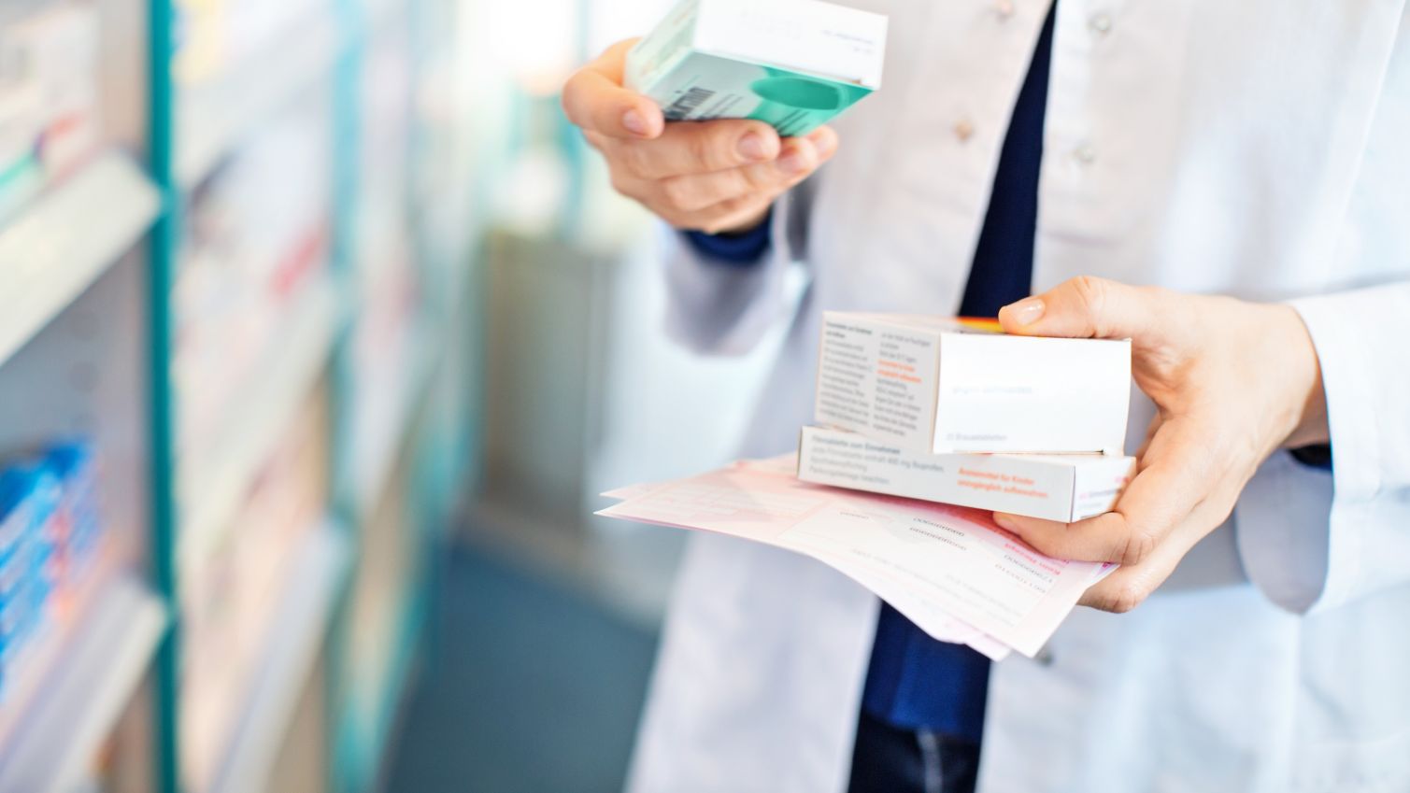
the medicine box with orange text at (967, 474) ↔ the point at (1107, 353) distance (inches): 2.4
the medicine box with orange text at (967, 474) depth estimate (inches): 23.2
the point at (1359, 332) z-depth (inches): 24.7
